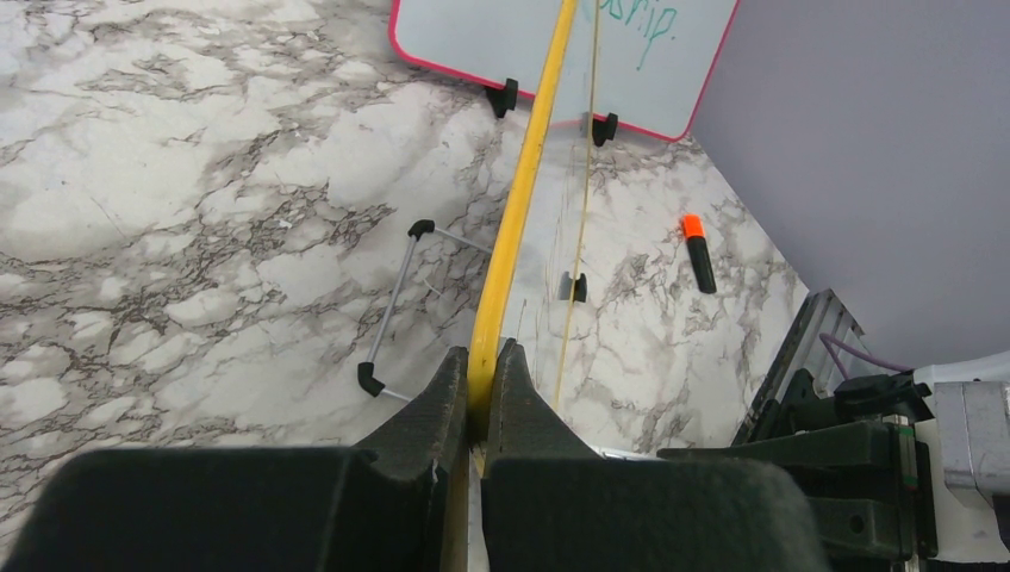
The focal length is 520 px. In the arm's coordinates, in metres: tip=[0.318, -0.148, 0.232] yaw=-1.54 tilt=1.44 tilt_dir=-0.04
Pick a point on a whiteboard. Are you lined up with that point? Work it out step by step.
Whiteboard: at (478, 41)
Spot straight below the gripper: (315, 487)
Error right in the image ≈ 0.066 m
Error up in the image ≈ 0.416 m
Image right, in the arm's axes = (cos(yaw), sin(yaw)) = (cos(-1.54), sin(-1.54)) = (0.031, -1.000)
Image up, in the arm's axes = (-sin(yaw), cos(yaw)) = (1.000, 0.031)
Move = error right × image right + error up × image up = 0.066 × (0.031, -1.000) + 0.416 × (1.000, 0.031) = (0.418, -0.053) m
New position = tip + move = (0.318, -0.148) + (0.418, -0.053) = (0.736, -0.201) m
Length of the move = √(0.418² + (-0.053)²) = 0.421 m
Lined up (within 0.02 m)? 0.421 ≥ 0.02, so no
